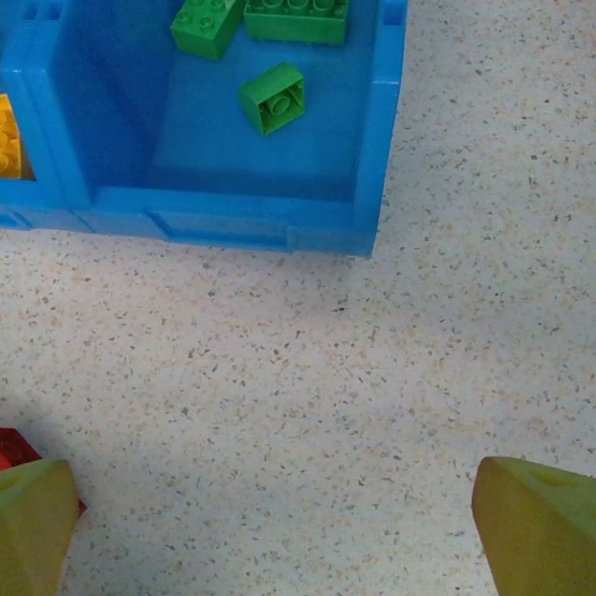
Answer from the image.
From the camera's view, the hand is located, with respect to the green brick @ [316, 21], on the left.
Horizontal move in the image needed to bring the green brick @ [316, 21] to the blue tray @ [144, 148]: left.
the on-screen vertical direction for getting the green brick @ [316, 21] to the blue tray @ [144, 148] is down
